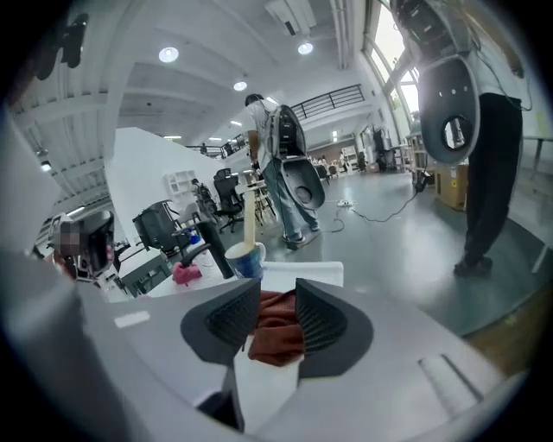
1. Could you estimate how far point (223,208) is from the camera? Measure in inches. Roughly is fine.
88 in.
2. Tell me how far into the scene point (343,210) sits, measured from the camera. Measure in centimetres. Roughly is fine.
174 cm.
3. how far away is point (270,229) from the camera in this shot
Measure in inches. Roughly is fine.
75 in.
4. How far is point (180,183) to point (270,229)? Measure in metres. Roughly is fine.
3.28 m.
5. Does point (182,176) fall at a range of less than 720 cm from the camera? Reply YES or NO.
YES.
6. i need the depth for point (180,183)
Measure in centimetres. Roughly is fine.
329 cm.
